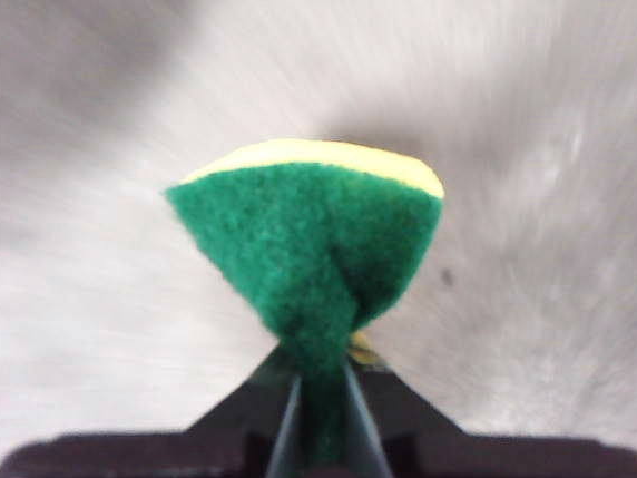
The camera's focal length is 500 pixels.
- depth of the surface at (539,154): 15.6 cm
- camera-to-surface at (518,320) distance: 16.1 cm
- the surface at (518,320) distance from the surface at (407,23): 10.0 cm
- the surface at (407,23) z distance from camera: 15.8 cm
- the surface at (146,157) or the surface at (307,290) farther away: The surface at (146,157)
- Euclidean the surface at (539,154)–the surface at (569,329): 5.6 cm
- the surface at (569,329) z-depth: 15.9 cm
